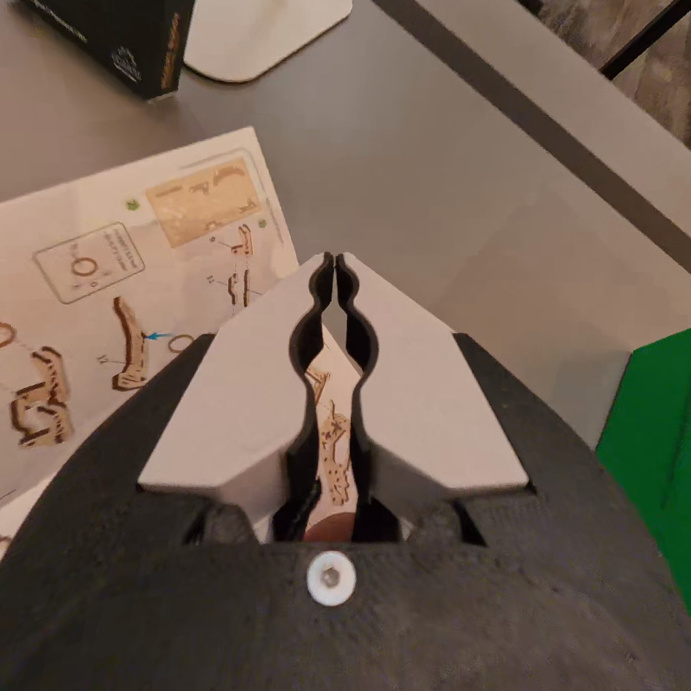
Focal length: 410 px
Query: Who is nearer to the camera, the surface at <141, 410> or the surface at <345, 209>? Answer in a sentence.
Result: Measured from the camera, the closer of the surface at <141, 410> and the surface at <345, 209> is the surface at <141, 410>.
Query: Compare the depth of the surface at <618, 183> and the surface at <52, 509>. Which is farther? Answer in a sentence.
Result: Ranking the surface at <618, 183> and the surface at <52, 509> by depth, the farther comes out as the surface at <618, 183>.
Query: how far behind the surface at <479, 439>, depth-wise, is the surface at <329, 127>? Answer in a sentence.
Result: The distance from the camera to the surface at <329, 127> exceeds that to the surface at <479, 439> by 16.9 cm.
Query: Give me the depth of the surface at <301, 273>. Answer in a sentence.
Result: From the viewpoint of this photo, the surface at <301, 273> is 11.5 cm away.
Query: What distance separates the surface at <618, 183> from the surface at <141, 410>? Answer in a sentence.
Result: The distance separating the surface at <618, 183> and the surface at <141, 410> is roughly 42.2 cm.
